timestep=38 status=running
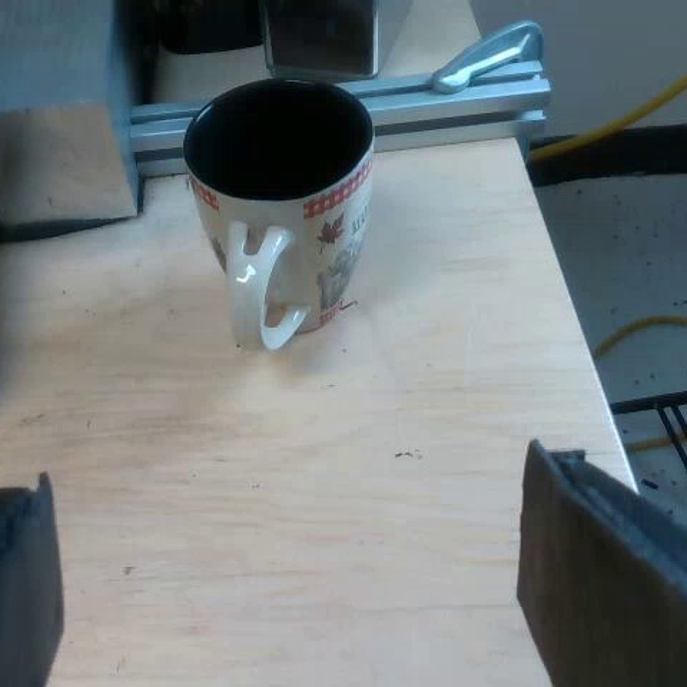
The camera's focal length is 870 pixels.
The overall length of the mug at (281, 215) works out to 11.6 cm.
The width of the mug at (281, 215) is 7.6 cm.
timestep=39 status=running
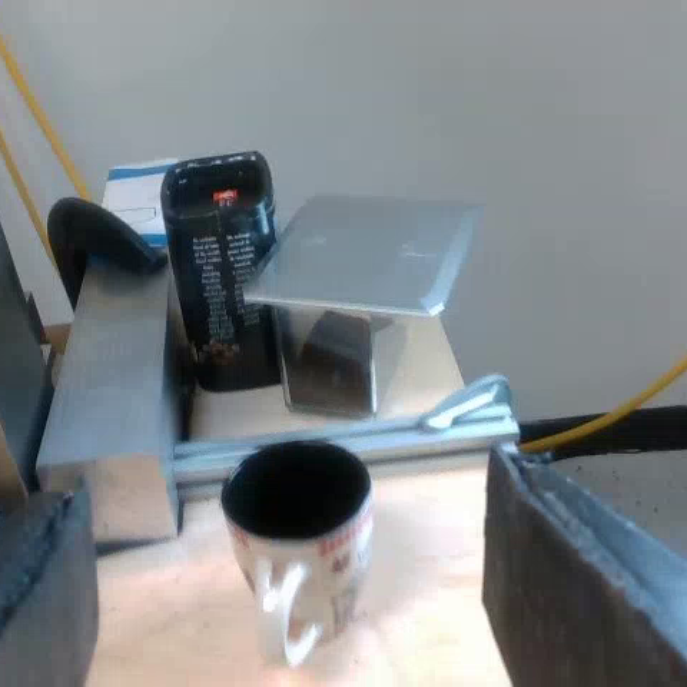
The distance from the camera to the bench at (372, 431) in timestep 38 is 40.2 cm.
